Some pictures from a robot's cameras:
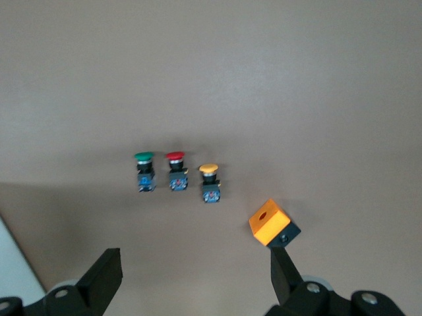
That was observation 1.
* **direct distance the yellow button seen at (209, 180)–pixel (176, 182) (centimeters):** 6.9
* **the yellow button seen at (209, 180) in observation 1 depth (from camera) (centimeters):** 53.4
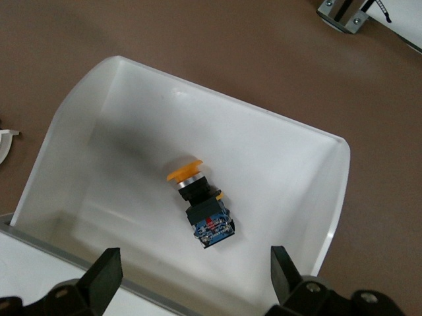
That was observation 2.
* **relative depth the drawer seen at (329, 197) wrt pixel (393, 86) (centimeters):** -21.9
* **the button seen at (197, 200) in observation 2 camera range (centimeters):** 23.8
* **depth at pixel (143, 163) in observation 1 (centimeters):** 51.9
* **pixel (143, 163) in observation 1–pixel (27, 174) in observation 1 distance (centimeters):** 26.9
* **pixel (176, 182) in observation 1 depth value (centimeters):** 53.4
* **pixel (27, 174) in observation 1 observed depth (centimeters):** 55.4
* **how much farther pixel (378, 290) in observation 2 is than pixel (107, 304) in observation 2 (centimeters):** 31.2
